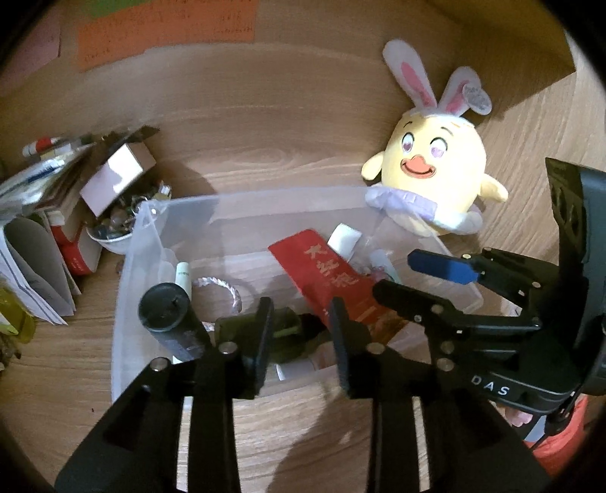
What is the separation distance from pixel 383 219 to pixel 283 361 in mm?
197

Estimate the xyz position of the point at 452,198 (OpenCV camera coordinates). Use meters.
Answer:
(0.177, -0.055, 0.231)

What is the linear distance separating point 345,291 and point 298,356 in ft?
0.212

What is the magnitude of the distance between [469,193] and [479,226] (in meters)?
0.045

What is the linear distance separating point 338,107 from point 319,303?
24.9 cm

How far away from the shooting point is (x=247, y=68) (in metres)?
0.197

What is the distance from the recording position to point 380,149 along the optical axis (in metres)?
0.341

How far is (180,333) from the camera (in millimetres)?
84

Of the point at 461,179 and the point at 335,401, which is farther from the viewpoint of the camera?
the point at 461,179

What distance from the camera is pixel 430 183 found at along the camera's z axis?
23.9 cm

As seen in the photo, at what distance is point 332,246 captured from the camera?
22.7 cm

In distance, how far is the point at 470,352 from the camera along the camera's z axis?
2.91 inches

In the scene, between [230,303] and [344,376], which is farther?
[230,303]

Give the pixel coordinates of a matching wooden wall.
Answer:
[322,22]

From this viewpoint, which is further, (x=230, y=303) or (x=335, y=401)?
(x=230, y=303)

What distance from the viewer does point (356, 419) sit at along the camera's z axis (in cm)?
14.1

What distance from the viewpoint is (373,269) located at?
0.219m

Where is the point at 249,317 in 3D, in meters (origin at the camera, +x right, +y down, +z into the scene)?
(-0.035, 0.047, 0.144)
